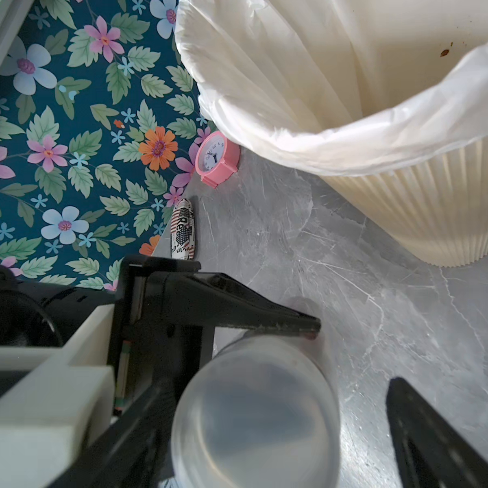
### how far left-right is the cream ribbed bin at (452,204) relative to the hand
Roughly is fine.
Close to 96 millimetres right.

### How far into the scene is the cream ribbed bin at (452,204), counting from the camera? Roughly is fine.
I'd say 147 millimetres.

